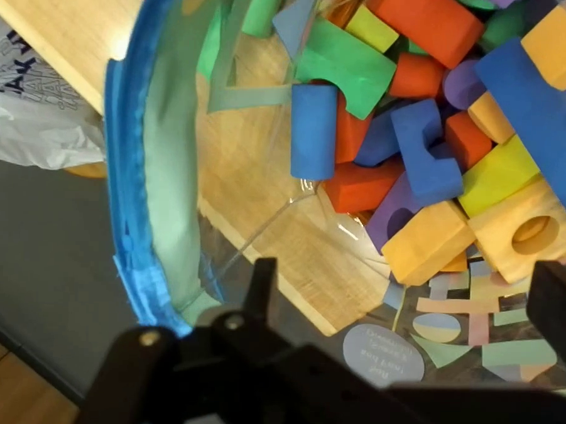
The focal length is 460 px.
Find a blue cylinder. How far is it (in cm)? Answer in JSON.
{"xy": [313, 132], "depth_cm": 38.0}
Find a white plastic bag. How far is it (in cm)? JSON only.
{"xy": [24, 95], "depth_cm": 71.4}
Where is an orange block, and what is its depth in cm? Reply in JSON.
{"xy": [429, 241], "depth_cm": 38.9}
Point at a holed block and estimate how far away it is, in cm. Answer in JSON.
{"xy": [502, 251], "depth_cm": 37.4}
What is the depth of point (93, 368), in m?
2.210
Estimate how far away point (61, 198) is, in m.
1.806
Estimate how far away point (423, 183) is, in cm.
35.4
